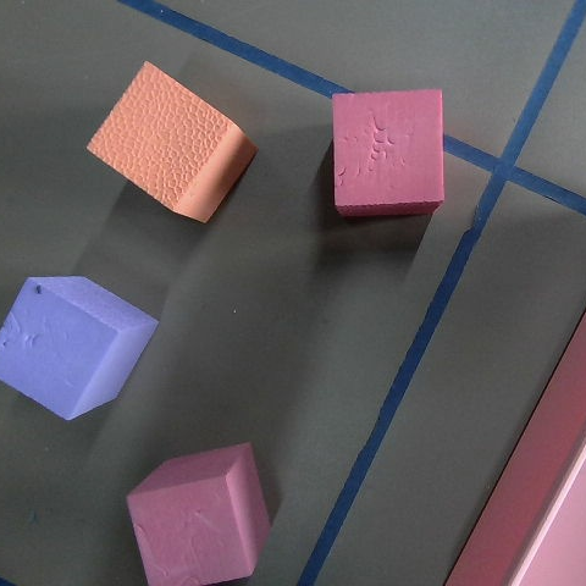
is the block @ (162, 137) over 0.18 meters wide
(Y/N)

N.

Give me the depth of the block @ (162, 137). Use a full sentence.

The camera sees the block @ (162, 137) at a depth of 0.311 meters.

